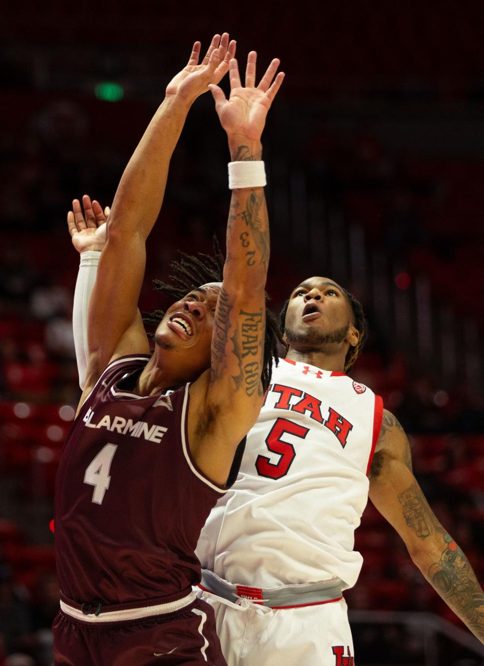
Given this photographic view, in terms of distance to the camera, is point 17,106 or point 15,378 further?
point 17,106

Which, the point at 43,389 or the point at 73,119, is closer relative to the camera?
the point at 43,389

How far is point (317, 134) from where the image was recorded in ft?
96.2

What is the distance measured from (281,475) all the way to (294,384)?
2.07ft

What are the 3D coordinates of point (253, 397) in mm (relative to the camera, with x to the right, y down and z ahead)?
(35, 200, 5645)

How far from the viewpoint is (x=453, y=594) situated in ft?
25.0

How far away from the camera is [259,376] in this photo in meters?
5.66

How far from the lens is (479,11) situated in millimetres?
29937

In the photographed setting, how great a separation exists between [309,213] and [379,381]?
6429 mm

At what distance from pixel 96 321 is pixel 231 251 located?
3.78 ft

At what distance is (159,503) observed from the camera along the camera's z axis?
558 cm

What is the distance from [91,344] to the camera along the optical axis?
6.64m

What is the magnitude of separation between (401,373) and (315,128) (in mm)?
8913

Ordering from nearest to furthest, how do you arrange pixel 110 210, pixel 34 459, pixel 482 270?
pixel 110 210, pixel 34 459, pixel 482 270

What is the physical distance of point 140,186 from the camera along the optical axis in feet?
22.2

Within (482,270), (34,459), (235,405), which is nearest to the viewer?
(235,405)

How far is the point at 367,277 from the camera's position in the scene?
24.6m

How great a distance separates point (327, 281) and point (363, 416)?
0.83 meters

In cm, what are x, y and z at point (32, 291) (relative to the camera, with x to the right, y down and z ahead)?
(-242, -48, 2103)

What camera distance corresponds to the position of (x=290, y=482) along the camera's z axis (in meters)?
6.90

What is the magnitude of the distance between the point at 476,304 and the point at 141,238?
61.4ft

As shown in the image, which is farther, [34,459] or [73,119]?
[73,119]

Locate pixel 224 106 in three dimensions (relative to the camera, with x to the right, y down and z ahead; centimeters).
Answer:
(-5, -70, 561)
